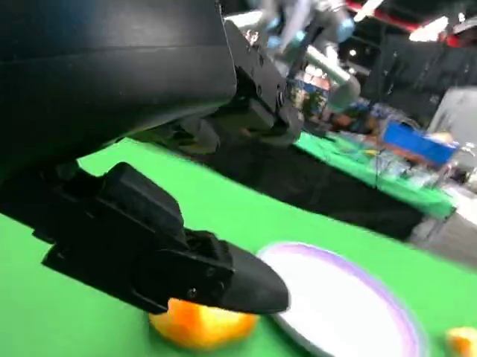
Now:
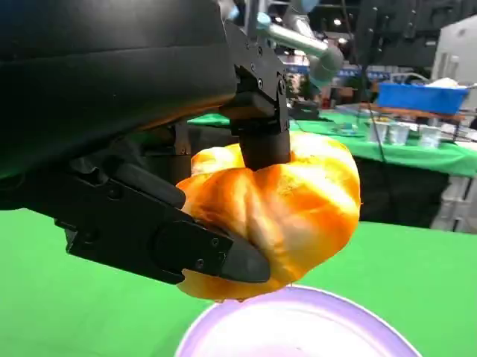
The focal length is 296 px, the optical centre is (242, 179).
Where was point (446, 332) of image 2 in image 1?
[410, 303]
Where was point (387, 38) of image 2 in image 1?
[397, 83]
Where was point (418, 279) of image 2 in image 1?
[395, 272]
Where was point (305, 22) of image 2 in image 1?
[335, 50]
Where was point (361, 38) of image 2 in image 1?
[376, 76]
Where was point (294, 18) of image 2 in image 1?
[326, 43]
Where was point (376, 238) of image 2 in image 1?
[367, 241]
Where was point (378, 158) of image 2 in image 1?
[372, 184]
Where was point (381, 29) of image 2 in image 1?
[394, 74]
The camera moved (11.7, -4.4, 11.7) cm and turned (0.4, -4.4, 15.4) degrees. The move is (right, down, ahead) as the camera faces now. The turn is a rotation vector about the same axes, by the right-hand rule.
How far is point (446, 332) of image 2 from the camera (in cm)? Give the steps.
Match in image 1: (410, 303)
Lens distortion: small
Corrected for the turn = (410, 303) rotated by (-0.4, 4.4, -15.4) degrees = (471, 257)
Disparity in y = 257 - 332 = -75 px
Pixels from centre = 257 - 179 = 78 px
Depth = (focal length × move down - pixels from centre × move ahead) / disparity = (296 × (-4.4) - 78 × 11.7) / (-75) = (-1302.4 - 912.6) / (-75) = -2215 / (-75) = 29.5 cm
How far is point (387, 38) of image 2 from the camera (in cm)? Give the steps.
Match in image 1: (397, 83)
Lens distortion: small
Corrected for the turn = (397, 83) rotated by (-0.4, 4.4, -15.4) degrees = (394, 39)
Disparity in x = 394 - 387 = 7 px, too small to triangulate
Depth ≈ 226.4 cm
